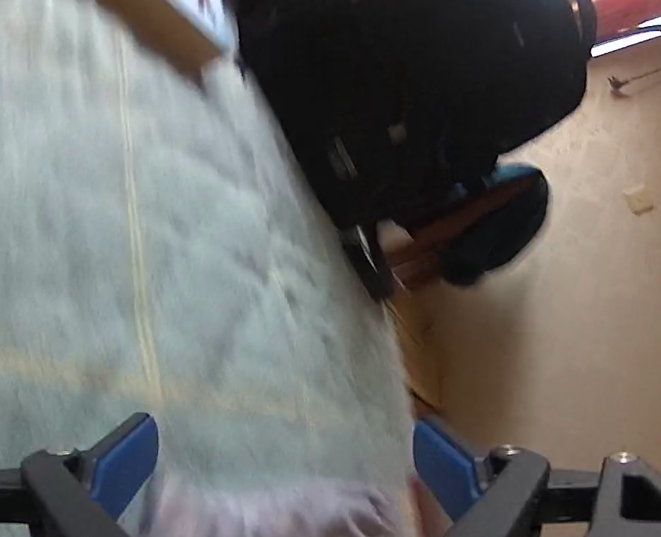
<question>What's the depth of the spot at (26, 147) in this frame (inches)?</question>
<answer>7.0 inches</answer>
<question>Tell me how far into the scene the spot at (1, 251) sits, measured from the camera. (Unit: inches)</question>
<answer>5.9 inches</answer>
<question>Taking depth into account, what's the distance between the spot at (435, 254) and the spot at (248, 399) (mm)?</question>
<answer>1182 millimeters</answer>
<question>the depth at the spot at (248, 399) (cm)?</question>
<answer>26.7 centimeters</answer>
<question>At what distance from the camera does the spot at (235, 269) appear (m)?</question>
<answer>0.311 meters</answer>
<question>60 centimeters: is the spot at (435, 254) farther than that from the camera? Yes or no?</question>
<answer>Yes</answer>
